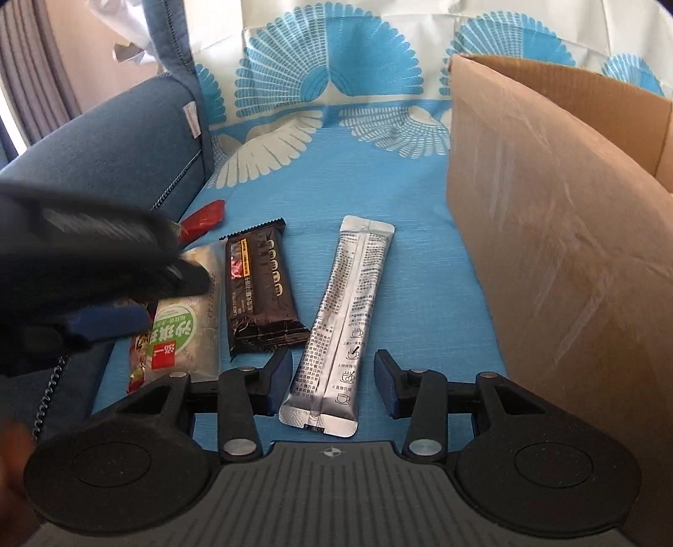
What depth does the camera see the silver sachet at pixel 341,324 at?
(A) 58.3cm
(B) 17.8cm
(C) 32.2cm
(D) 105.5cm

B

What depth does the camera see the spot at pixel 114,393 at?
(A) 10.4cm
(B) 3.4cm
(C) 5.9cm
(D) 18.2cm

D

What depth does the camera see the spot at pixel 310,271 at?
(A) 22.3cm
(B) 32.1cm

A

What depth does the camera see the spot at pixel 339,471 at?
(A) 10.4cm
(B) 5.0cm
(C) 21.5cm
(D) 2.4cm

B

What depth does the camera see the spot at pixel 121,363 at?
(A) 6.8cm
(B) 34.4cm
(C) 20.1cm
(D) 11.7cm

C

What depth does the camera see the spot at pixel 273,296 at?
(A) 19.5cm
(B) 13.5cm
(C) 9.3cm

A

